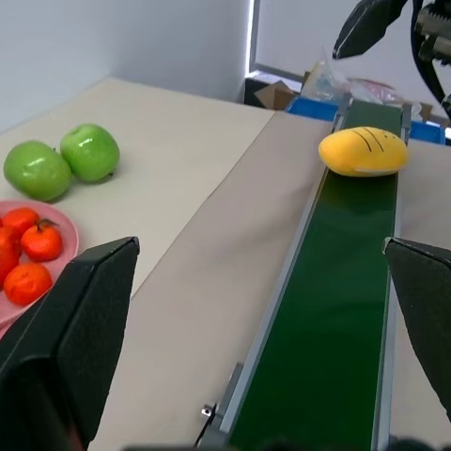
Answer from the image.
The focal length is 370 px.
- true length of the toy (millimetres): 102
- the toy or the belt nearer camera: belt
